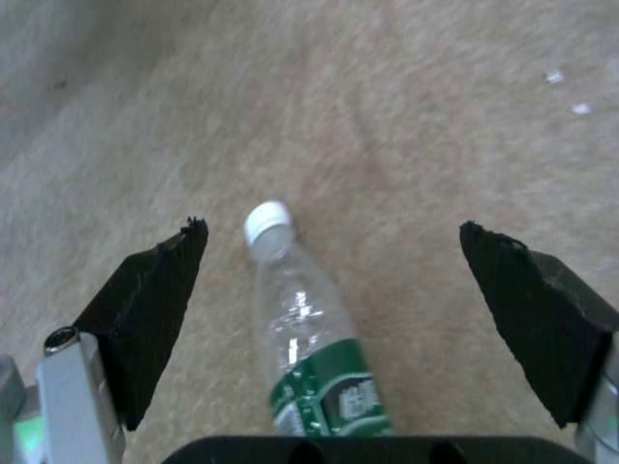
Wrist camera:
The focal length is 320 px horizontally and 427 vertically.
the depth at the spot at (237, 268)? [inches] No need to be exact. 10 in
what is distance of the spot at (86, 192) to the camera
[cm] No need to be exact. 30 cm
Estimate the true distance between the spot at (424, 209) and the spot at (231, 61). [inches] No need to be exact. 9 in
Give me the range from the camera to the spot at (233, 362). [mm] 225 mm
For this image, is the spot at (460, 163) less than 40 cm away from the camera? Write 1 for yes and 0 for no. 1
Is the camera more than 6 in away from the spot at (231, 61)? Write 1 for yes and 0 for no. 1
